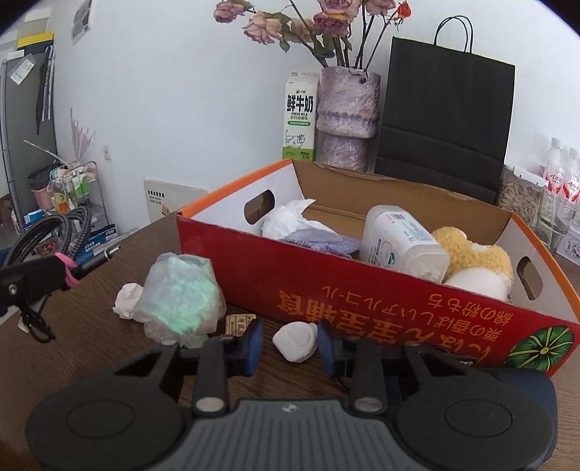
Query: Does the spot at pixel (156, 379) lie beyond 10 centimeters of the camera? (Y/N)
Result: N
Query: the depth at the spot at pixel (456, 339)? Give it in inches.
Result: Roughly 6 inches.
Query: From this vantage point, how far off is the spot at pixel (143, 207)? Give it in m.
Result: The depth is 1.17 meters.
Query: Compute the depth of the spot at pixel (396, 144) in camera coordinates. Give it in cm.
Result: The spot at pixel (396, 144) sits about 46 centimeters away.
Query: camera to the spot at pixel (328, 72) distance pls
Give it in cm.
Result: Its depth is about 44 centimeters.
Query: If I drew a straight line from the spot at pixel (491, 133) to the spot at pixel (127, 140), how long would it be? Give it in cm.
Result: roughly 136 centimeters
